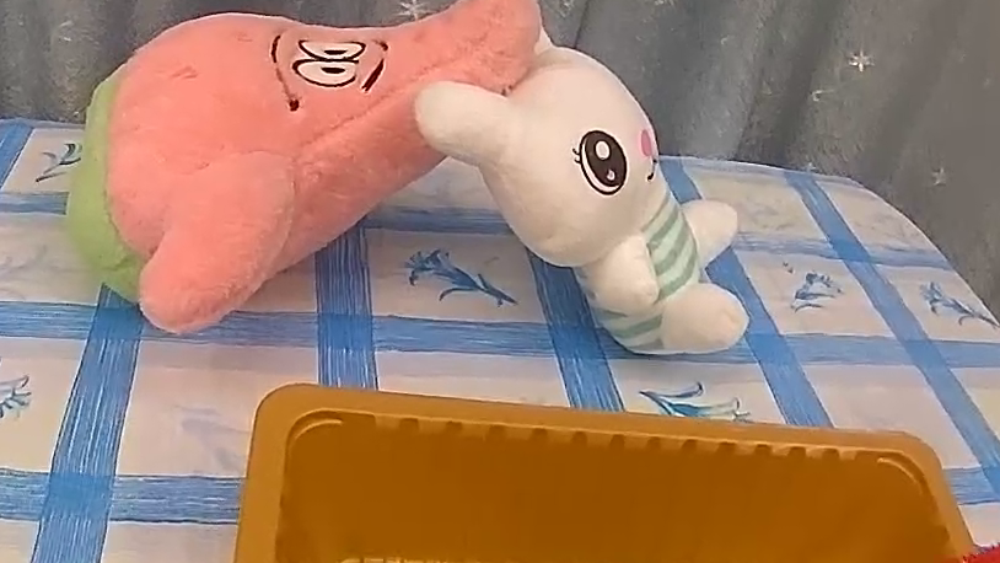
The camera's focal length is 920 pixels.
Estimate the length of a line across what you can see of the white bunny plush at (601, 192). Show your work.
Real size ≈ 15.8 cm
Opposite edges: (508, 94), (738, 338)
Size in the image = √((738 - 508)² + (338 - 94)²) = 335 px
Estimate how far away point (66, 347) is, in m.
0.40
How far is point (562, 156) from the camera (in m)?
0.39
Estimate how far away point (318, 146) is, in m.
0.40
